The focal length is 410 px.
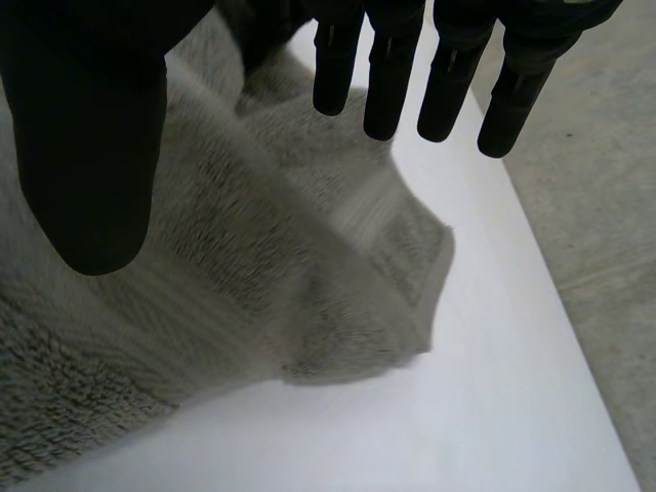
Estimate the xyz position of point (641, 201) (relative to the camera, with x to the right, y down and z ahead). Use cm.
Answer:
(39.8, -5.2, 50.3)

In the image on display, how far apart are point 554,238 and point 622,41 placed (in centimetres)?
30.0

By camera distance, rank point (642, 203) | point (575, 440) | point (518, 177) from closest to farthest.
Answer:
point (575, 440) → point (642, 203) → point (518, 177)

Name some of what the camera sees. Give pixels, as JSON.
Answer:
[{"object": "towel", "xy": [257, 267]}]

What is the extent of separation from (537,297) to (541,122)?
302 millimetres

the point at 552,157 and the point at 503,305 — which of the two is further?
the point at 552,157

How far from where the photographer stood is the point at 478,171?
584 millimetres

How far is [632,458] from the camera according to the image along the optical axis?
44.1cm

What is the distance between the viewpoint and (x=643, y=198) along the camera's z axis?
0.50 metres

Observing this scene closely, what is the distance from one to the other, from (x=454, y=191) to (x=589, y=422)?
0.30 metres

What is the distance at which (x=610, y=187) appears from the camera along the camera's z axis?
535 mm

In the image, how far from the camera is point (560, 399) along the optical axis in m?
0.42

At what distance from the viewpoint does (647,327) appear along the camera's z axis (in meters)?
0.46

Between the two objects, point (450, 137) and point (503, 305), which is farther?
point (450, 137)

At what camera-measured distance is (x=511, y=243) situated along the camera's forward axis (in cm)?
53.9

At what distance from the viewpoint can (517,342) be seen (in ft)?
1.41

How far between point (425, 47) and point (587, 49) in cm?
24.4

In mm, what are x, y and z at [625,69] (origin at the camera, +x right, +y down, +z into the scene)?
(422, -243, 560)
